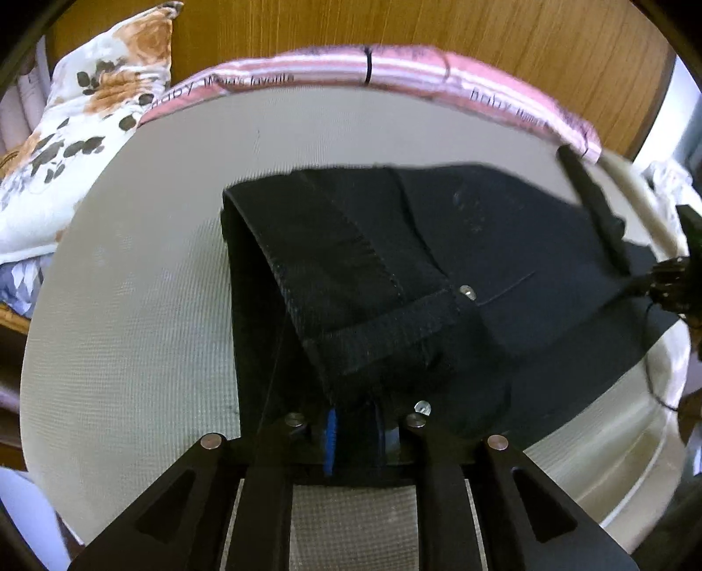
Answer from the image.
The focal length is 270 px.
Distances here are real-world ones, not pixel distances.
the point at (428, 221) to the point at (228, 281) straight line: 19 cm
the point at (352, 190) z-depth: 24 cm
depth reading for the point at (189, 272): 21 cm
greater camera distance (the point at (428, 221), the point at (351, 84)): The point at (351, 84)
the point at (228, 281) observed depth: 21 cm
